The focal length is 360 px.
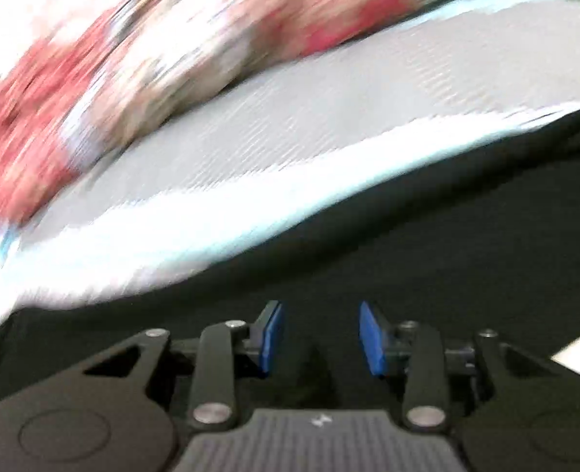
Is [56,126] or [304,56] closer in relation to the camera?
[304,56]

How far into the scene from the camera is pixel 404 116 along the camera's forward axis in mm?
305

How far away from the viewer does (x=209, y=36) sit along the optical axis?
1.564 feet

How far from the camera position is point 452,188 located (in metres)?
0.228

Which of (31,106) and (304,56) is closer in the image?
(304,56)

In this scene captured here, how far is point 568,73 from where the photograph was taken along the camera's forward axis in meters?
0.238

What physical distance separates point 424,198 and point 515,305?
0.098m

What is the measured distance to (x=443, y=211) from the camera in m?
0.225

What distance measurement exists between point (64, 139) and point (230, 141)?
0.452m

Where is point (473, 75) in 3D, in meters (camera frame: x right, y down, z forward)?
(0.178, -0.158, 0.297)

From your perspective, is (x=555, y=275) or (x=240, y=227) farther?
(x=240, y=227)

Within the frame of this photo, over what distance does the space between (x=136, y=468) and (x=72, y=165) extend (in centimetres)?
76.8

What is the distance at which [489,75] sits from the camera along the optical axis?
0.943 ft

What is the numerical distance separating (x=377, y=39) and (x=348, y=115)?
17.0 centimetres

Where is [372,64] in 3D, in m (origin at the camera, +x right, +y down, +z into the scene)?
(0.096, -0.206, 0.392)

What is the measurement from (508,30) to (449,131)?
202mm

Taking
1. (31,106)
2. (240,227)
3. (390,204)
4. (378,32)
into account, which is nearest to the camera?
(390,204)

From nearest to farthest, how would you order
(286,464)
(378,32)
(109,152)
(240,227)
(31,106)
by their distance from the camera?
(286,464) < (240,227) < (378,32) < (109,152) < (31,106)

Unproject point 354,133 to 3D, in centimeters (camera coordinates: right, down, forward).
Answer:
(6.0, -9.7, 32.9)

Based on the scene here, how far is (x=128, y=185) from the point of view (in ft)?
1.673

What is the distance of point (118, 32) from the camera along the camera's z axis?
28.46 inches

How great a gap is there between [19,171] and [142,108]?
45.0 cm

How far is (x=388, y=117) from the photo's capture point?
0.317 m
